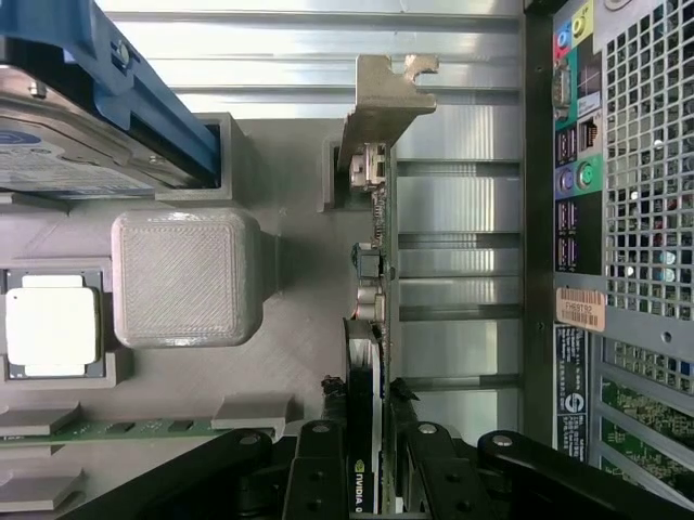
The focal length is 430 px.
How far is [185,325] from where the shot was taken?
85 millimetres

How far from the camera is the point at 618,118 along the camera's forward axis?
6.87 inches

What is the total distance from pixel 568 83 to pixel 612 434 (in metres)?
0.18

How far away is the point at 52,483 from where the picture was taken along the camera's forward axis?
215 millimetres

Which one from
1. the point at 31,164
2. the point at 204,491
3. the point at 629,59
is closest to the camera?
the point at 204,491

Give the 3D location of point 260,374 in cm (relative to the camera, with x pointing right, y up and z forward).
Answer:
(-4.6, -5.9, 22.9)

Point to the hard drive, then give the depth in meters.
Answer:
(65,151), 0.123 meters

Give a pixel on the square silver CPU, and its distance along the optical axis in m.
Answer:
(48, 330), 0.206 m

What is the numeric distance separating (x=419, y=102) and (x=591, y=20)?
0.14m

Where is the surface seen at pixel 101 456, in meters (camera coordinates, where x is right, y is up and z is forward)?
(-0.129, -0.102, 0.223)

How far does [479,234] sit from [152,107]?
0.582ft

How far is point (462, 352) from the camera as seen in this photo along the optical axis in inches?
9.45

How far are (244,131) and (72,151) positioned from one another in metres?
0.11

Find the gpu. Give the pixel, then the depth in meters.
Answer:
(369, 314), 0.154 meters

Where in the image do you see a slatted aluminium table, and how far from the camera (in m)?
[455,207], 0.237 m

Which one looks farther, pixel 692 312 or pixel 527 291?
pixel 527 291

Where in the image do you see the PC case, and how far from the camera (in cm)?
(618, 217), 17.5 cm

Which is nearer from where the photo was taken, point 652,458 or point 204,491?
point 204,491

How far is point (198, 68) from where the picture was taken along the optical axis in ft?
0.75

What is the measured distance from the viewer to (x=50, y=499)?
7.93 inches

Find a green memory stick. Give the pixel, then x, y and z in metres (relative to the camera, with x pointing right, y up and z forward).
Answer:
(108, 431), at (-0.117, -0.082, 0.208)

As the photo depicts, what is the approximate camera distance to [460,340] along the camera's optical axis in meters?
0.24

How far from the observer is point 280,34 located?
0.23 meters
